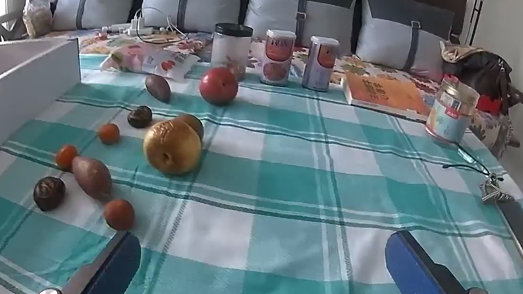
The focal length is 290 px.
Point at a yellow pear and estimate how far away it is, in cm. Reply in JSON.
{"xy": [172, 147], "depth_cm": 31.6}
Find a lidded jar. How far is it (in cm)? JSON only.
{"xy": [451, 108], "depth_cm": 48.5}
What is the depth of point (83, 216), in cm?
26.3
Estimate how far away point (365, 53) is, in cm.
137.3
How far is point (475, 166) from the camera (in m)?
0.467
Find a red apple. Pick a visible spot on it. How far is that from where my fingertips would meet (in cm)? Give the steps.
Where the fingertips would meet: at (262, 228), depth ≈ 12.9 cm
Red apple: at (218, 85), depth ≈ 49.5 cm
Ahead = object depth − fingertip depth = 49.5 − 12.9 = 36.6 cm
Right of the fingertips ≈ -7.4 cm
Down from the fingertips ≈ -14.6 cm
Distance = √(ahead² + right² + down²) = √(36.6² + (-7.4)² + (-14.6)²) = 40.1 cm
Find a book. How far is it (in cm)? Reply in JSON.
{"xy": [387, 95], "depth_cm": 63.5}
